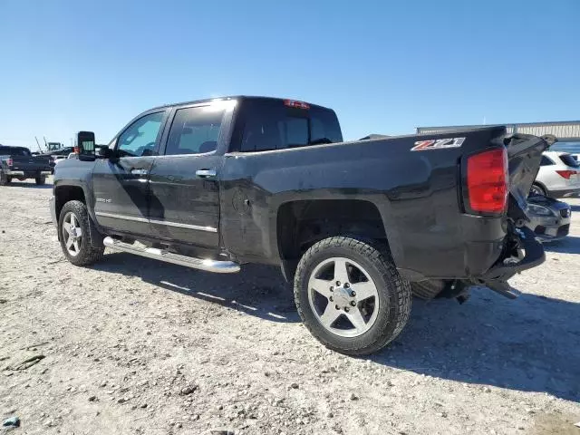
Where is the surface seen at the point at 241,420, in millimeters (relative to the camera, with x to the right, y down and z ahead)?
(-262, 1100, 2232)

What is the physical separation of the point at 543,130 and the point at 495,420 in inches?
1034

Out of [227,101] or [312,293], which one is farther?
[227,101]

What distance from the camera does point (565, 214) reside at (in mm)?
6613

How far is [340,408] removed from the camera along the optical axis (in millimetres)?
2357

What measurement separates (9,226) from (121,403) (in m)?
7.93

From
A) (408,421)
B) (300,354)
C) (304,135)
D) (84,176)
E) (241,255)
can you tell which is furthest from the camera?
(84,176)

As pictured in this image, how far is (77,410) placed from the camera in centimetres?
232

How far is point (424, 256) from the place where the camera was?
104 inches

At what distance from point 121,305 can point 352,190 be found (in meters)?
2.60

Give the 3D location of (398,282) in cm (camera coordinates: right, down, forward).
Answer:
(73, 44, 279)

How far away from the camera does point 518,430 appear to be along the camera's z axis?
217 cm

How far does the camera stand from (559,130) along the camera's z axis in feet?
78.2

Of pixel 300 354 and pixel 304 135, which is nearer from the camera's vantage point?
pixel 300 354

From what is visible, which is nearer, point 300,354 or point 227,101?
point 300,354

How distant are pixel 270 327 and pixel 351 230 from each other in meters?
1.08

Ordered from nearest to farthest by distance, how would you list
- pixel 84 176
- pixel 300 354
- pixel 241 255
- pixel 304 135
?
1. pixel 300 354
2. pixel 241 255
3. pixel 304 135
4. pixel 84 176

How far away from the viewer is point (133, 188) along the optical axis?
14.7 ft

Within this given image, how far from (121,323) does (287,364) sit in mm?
1611

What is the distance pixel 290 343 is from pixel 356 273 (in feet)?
2.47

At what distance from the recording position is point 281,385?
2.59m

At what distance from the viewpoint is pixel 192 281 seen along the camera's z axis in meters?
4.83

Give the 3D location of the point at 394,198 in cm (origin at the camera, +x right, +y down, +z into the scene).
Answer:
(67, -13, 265)
